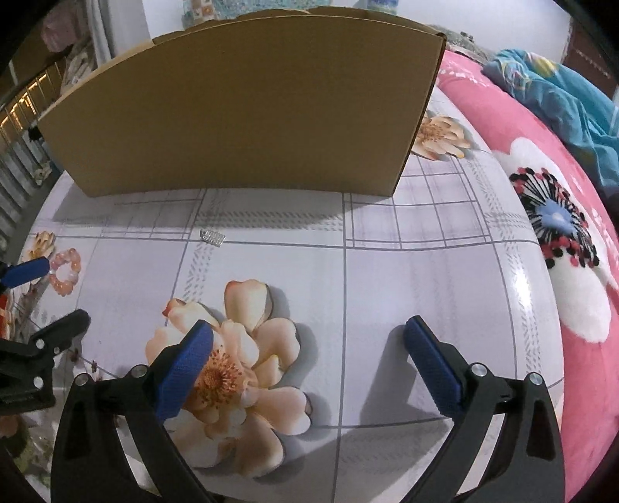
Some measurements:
Compare the surface at column 477, row 93 with the surface at column 372, row 82: which one is closer to the camera? Format: JSON Answer: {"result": "surface at column 372, row 82"}
Compare the surface at column 187, row 72 with the surface at column 130, row 132: which one is closer to the camera? Format: JSON Answer: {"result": "surface at column 187, row 72"}
Compare the surface at column 405, row 223 with the surface at column 217, row 122: which one is closer to the camera? Format: JSON Answer: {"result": "surface at column 217, row 122"}
Tell me the distance between the camera and the surface at column 441, row 319. [centimetres] Format: JSON Answer: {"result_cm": 11.2}
